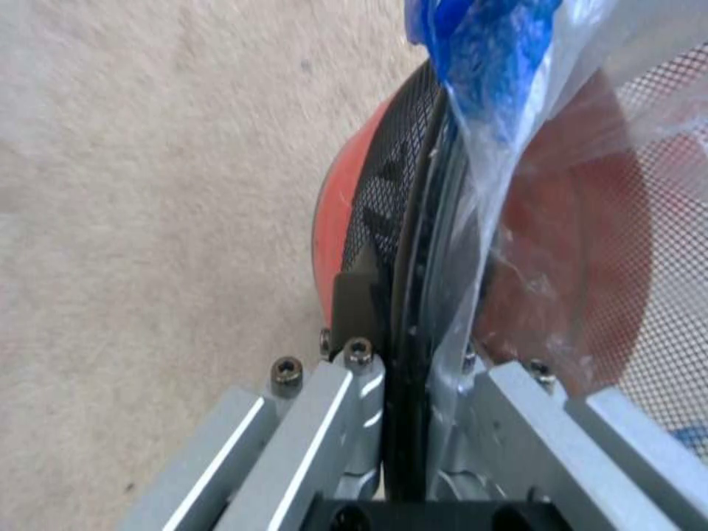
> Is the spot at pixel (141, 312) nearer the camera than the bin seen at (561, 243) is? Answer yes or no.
No
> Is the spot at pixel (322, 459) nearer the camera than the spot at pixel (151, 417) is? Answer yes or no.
Yes
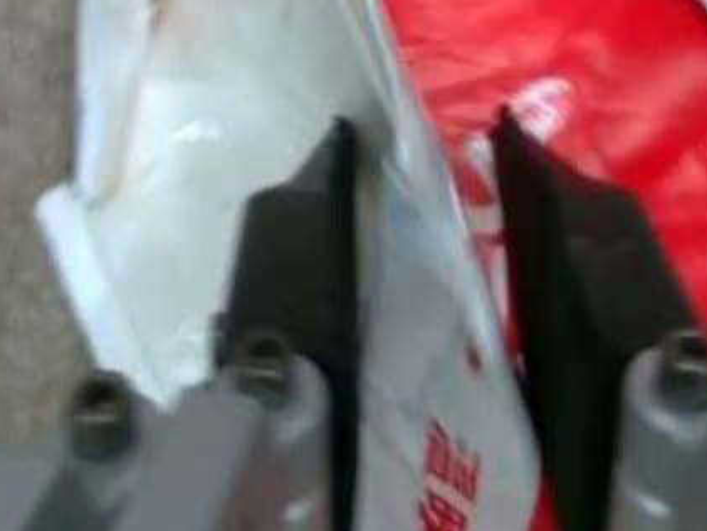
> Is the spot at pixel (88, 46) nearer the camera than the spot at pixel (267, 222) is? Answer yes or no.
No
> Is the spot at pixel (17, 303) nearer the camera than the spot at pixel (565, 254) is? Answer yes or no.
No
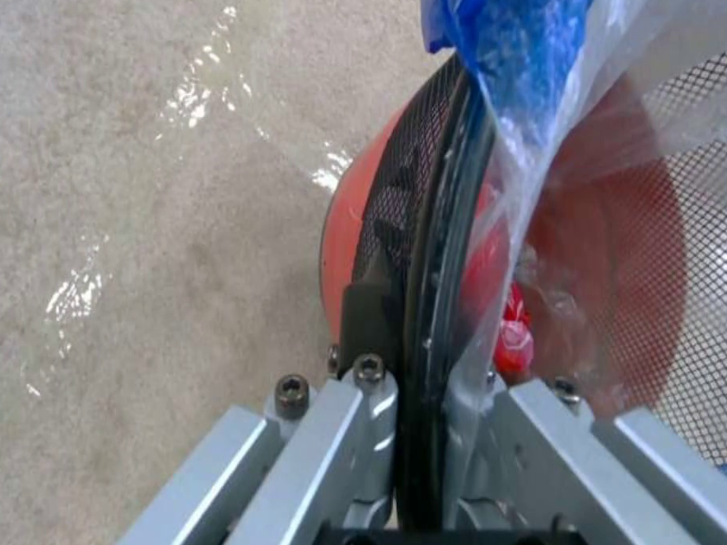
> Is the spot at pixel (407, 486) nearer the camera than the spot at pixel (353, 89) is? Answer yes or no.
Yes
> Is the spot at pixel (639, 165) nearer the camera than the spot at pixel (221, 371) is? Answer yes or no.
Yes
